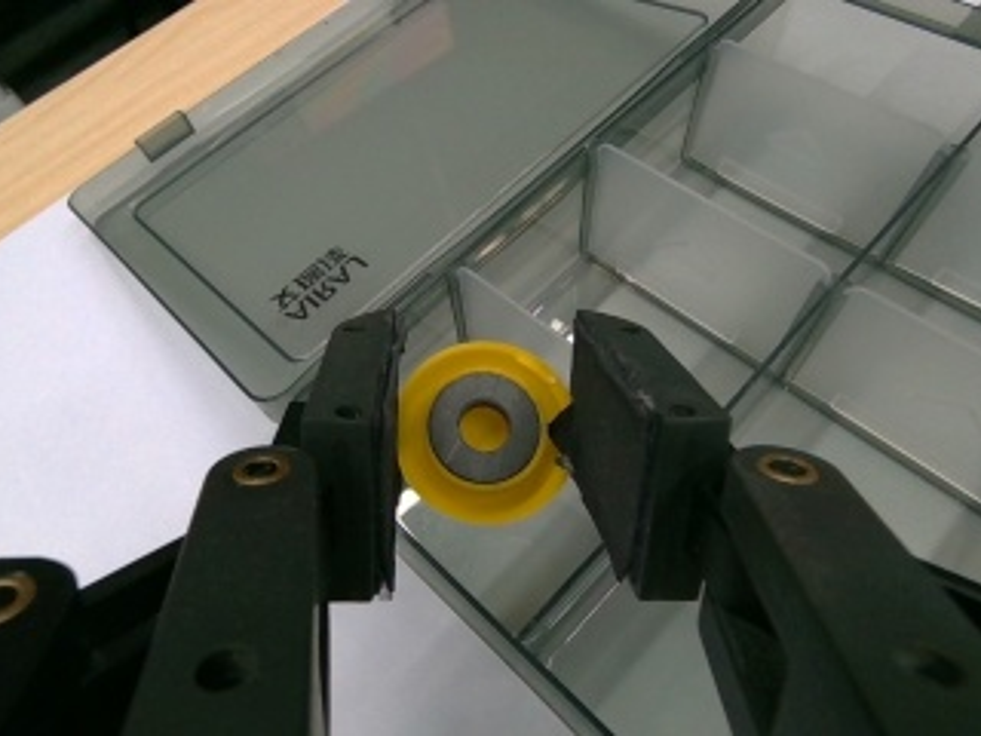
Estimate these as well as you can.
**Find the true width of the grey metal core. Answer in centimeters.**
1.6

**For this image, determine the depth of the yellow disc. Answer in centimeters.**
9.3

